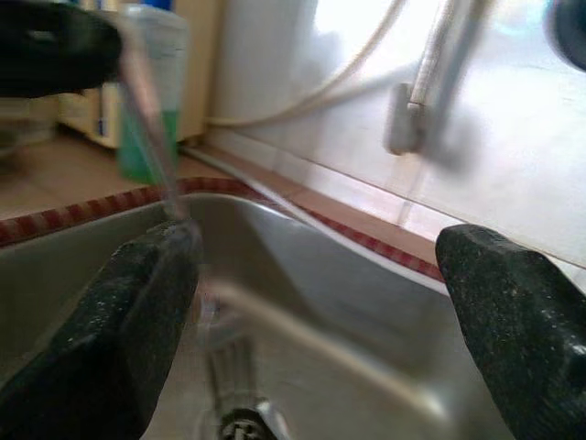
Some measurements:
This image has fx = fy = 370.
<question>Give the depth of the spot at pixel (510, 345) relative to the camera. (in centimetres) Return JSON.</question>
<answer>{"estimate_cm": 6.8}</answer>
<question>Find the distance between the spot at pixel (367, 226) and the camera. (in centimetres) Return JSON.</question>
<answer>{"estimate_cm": 42.5}</answer>
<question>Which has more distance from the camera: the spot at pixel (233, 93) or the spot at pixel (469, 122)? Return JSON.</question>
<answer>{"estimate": "spot at pixel (233, 93)"}</answer>
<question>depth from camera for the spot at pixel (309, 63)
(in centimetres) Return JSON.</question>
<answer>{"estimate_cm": 45.1}</answer>
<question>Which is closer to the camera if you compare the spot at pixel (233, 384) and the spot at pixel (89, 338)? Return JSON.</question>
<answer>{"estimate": "spot at pixel (89, 338)"}</answer>
